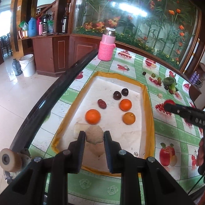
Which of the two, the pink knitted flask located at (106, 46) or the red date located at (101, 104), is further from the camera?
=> The pink knitted flask
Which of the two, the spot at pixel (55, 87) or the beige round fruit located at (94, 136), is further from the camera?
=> The spot at pixel (55, 87)
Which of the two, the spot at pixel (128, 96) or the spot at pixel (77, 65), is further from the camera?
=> The spot at pixel (77, 65)
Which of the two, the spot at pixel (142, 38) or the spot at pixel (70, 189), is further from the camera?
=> The spot at pixel (142, 38)
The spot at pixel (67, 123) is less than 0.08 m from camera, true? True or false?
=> False
